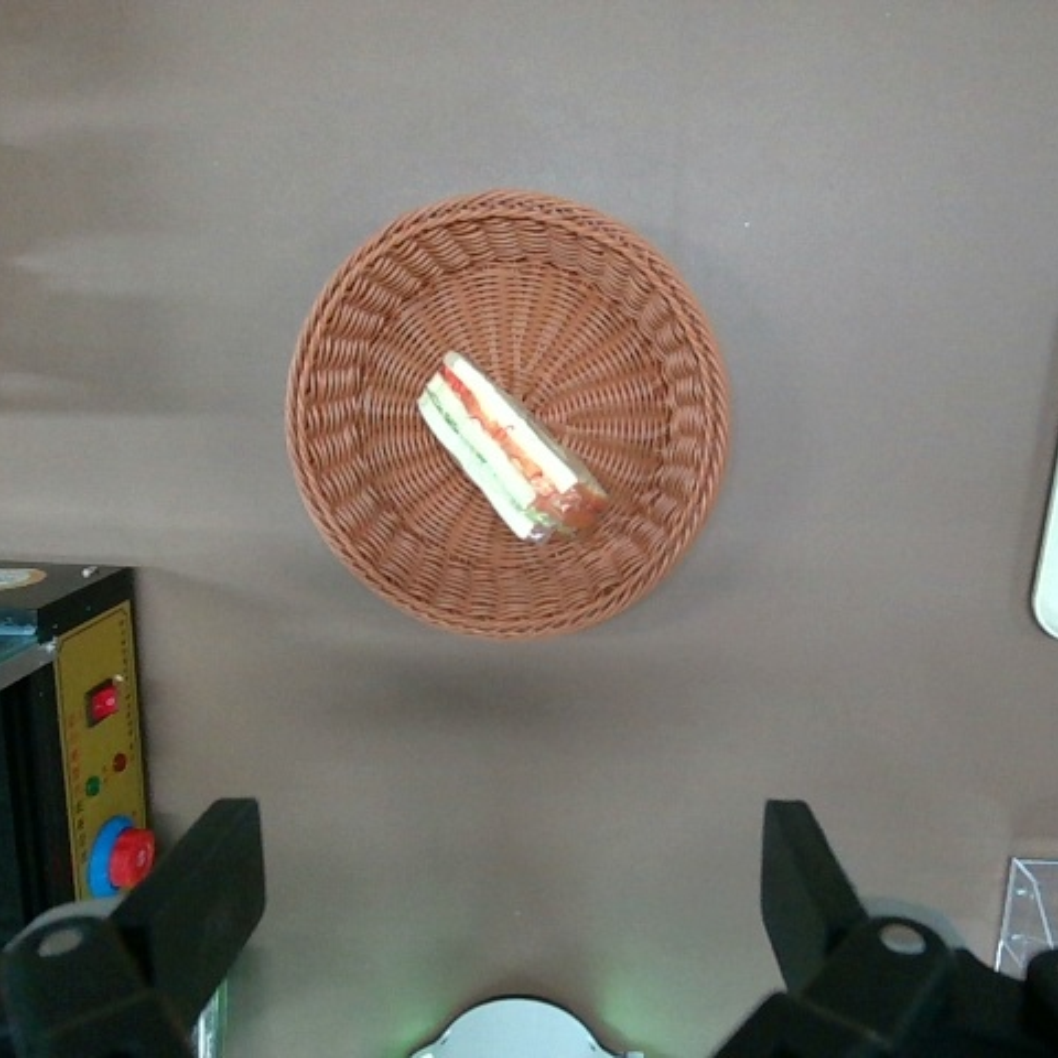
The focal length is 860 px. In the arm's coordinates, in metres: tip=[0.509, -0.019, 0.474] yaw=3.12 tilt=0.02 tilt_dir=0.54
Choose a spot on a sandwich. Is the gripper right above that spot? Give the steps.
Sandwich: pixel (512, 450)
Spot straight below the gripper: (570, 523)
Gap right in the image ≈ -0.036 m
Gap up in the image ≈ 0.042 m
Image right, in the arm's axes = (cos(yaw), sin(yaw)) = (cos(3.12), sin(3.12)) = (-1.000, 0.022)
Image up, in the arm's axes = (-sin(yaw), cos(yaw)) = (-0.022, -1.000)
Move = gap right × image right + gap up × image up = -0.036 × (-1.000, 0.022) + 0.042 × (-0.022, -1.000) = (0.035, -0.043) m
Goal = tip + move = (0.509, -0.019) + (0.035, -0.043) = (0.544, -0.062) m
Length of the move = √(0.035² + (-0.043)²) = 0.055 m
Lined up (within 0.02 m)? 0.055 ≥ 0.02, so no
